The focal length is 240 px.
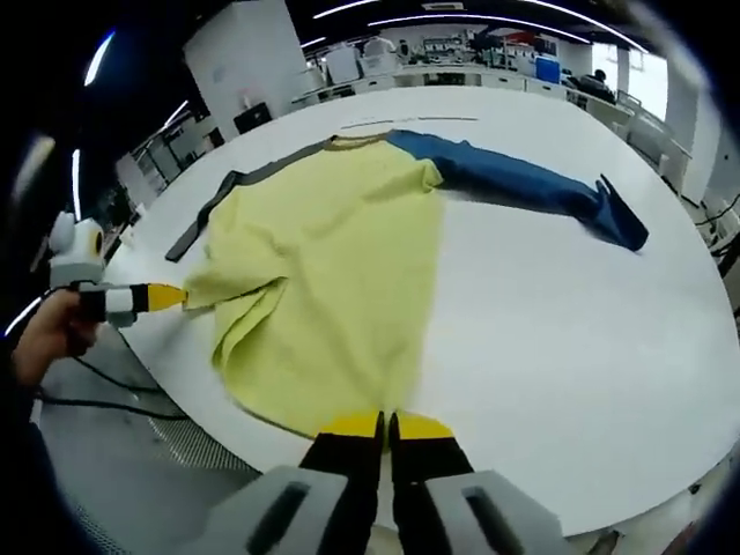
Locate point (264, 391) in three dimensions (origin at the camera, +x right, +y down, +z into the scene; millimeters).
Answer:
(-82, 64, 147)

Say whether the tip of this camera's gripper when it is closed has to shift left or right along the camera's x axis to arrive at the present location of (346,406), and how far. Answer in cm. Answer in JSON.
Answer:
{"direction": "left", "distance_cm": 3.2}

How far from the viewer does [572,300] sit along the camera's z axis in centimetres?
13.4

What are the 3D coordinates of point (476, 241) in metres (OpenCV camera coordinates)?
(0.075, -0.046, 0.180)

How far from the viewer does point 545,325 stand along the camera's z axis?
0.130m

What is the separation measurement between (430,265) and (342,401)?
11.0 cm

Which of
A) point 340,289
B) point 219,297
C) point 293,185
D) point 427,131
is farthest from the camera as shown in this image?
point 427,131

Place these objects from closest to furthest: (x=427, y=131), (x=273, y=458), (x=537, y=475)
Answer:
(x=537, y=475), (x=273, y=458), (x=427, y=131)

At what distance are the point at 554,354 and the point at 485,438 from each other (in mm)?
66

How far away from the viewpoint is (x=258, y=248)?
0.727ft

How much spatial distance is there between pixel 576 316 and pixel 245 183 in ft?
1.673

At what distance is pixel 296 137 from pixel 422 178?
1.614ft

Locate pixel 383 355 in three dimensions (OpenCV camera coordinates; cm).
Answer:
(0.1, 3.4, 14.2)

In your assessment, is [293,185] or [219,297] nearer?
[219,297]

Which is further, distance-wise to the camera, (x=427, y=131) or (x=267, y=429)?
(x=427, y=131)

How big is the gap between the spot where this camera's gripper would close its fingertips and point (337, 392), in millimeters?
39

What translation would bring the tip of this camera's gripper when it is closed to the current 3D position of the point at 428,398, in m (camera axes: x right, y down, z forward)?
(0.014, -0.001, -0.003)

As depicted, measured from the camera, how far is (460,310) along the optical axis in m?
0.150

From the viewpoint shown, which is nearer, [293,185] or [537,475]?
[537,475]

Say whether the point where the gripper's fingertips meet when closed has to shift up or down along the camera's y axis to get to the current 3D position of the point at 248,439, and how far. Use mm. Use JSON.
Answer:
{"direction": "down", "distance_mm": 43}

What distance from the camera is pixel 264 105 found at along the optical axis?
5.543ft

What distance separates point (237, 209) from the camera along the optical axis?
28.1 centimetres

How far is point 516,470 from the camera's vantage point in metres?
0.091

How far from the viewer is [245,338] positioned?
169 mm

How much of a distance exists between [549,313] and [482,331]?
50mm

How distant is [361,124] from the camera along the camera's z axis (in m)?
0.440
